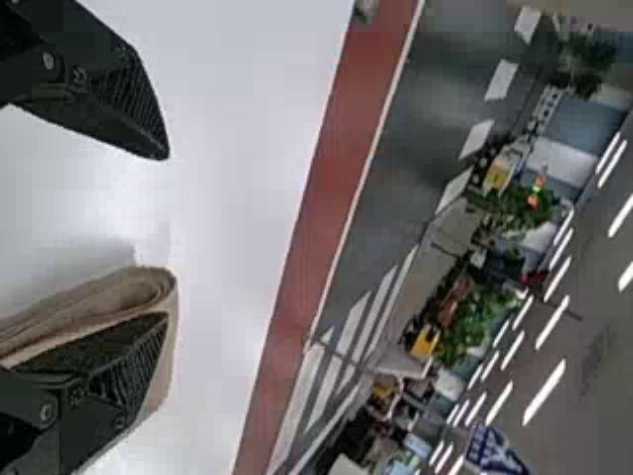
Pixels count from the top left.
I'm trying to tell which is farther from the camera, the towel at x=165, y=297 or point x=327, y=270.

point x=327, y=270

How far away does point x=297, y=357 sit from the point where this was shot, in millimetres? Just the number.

3830

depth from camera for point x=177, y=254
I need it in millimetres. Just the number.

440

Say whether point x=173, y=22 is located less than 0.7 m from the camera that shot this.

yes

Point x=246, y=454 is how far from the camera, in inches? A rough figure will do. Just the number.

150

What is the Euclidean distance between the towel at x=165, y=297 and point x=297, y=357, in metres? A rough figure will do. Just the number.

3.60

